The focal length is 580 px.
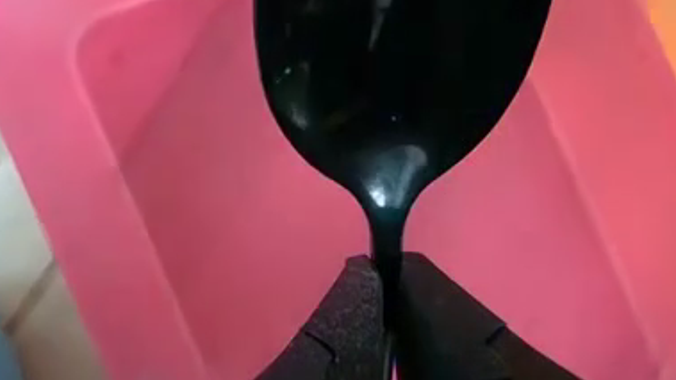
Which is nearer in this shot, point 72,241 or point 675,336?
point 72,241

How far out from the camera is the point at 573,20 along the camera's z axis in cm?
24.0

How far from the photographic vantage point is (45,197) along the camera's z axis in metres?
0.219

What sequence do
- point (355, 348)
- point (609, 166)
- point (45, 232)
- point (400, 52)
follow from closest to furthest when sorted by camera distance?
point (355, 348)
point (400, 52)
point (45, 232)
point (609, 166)

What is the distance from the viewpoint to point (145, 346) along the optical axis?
22.1 cm

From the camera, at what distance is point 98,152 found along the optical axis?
0.221m

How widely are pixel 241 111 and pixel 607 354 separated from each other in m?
0.178

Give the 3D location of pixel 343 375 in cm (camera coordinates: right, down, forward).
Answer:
(0.0, 2.0, 6.3)

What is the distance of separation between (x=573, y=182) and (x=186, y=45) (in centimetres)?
16.6

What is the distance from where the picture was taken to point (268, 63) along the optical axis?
3.78 inches

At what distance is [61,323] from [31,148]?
68 mm

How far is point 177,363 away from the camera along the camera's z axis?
22.2 cm

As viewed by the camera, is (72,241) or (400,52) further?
(72,241)

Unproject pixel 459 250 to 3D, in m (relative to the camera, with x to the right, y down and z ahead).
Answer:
(0.048, 0.024, 0.233)

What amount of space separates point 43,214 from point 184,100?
69mm

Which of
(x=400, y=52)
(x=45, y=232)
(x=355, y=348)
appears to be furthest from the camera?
(x=45, y=232)

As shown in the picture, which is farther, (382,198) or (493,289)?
(493,289)

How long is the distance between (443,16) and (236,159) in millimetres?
145

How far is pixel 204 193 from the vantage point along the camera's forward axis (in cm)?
22.4

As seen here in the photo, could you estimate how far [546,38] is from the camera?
0.783ft

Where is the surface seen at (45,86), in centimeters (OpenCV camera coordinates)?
(-11.4, -4.0, 21.9)

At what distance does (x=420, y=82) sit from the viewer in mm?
97

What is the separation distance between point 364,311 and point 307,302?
0.150m
